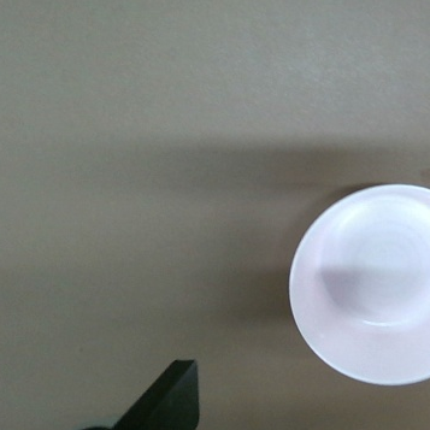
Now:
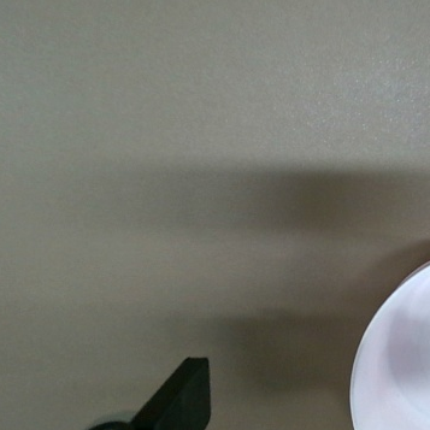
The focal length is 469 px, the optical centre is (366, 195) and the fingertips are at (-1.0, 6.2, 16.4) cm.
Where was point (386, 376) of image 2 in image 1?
[320, 286]
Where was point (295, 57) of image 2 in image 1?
[243, 51]
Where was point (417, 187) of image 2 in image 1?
[338, 148]
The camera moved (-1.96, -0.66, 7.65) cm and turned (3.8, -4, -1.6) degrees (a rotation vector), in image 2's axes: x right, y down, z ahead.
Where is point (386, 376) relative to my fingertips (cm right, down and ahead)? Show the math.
In image 1: (320, 286)
Lens distortion: small
With the camera's turn undone = (320, 286) rotated by (-3.8, 4, 1.6) degrees = (349, 317)
Shift in y = 317 - 376 = -59 px
Pixels from centre = 317 - 195 = 122 px
Depth = (focal length × move down - pixels from centre × move ahead) / shift = (469 × (-0.66) - 122 × 7.65) / (-59) = (-309.54 - 933.3) / (-59) = -1242.84 / (-59) = 21.1 cm
Right of the camera = (x - centre x) × depth / focal length = (386 - 366) × 21.1 / 469 = 0.9 cm
Down from the camera = (y - centre y) × depth / focal length = (376 - 195) × 21.1 / 469 = 8.1 cm
Offset = (right, down, depth) - fingertips = (0.9, 8.1, 21.1) - (-1.0, 6.2, 16.4) = (1.9, 1.9, 4.7) cm
Between the fingers? no
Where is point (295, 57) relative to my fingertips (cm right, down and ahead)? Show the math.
In image 1: (243, 51)
Lens distortion: small
With the camera's turn undone = (243, 51) rotated by (-3.8, 4, 1.6) degrees = (283, 84)
Shift in y = 84 - 57 = 27 px
Pixels from centre = 84 - 195 = -111 px
Depth = (focal length × move down - pixels from centre × move ahead) / shift = (469 × (-0.66) - (-111) × 7.65) / 27 = (-309.54 - (-849.15)) / 27 = 539.61 / 27 = 20.0 cm
Right of the camera = (x - centre x) × depth / focal length = (295 - 366) × 20.0 / 469 = -3.0 cm
Down from the camera = (y - centre y) × depth / focal length = (57 - 195) × 20.0 / 469 = -5.9 cm
Offset = (right, down, depth) - fingertips = (-3.0, -5.9, 20.0) - (-1.0, 6.2, 16.4) = (-2.0, -12.1, 3.6) cm
Between the fingers? no
